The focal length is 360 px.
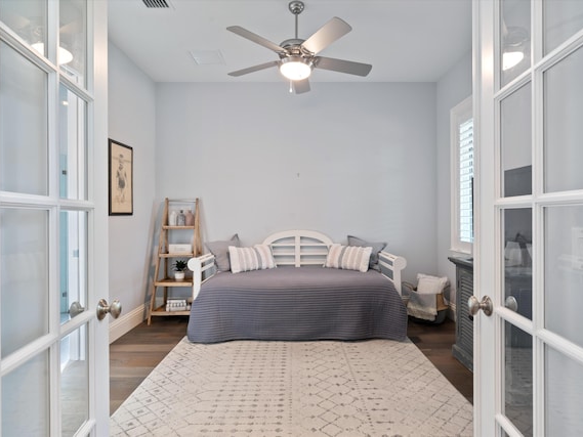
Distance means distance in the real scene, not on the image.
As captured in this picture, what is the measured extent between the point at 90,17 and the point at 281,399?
7.04ft

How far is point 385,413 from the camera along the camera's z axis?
2034 millimetres

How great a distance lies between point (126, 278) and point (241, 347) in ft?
4.67

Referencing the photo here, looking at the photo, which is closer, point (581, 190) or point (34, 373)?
point (581, 190)

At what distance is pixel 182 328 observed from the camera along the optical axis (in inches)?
148

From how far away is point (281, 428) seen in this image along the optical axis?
192 centimetres

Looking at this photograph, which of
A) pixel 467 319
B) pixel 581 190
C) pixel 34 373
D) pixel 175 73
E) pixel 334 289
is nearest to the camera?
pixel 581 190

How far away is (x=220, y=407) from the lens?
2140 millimetres

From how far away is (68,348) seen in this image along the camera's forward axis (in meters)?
1.01

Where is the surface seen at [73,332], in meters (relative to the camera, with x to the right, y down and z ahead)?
(-0.63, 0.33, 1.04)

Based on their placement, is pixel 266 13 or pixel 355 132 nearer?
pixel 266 13

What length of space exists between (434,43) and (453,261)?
6.66 feet

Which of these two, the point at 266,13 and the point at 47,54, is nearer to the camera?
the point at 47,54

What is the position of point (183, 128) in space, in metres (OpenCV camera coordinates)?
(-1.30, -1.10, 4.35)

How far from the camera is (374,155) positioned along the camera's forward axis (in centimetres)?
432

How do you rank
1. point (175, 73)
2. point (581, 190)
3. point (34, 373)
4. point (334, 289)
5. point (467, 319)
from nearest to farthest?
point (581, 190) < point (34, 373) < point (467, 319) < point (334, 289) < point (175, 73)

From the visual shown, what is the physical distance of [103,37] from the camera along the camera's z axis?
3.93 feet

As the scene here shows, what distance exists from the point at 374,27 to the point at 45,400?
3.22 m

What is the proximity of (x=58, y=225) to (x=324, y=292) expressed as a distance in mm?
2546

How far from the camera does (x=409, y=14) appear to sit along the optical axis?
2796 millimetres

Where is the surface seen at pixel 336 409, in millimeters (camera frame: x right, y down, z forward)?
(267, 1127, 2086)

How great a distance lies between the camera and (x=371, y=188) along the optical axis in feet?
14.1

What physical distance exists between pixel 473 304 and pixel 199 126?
3922 millimetres
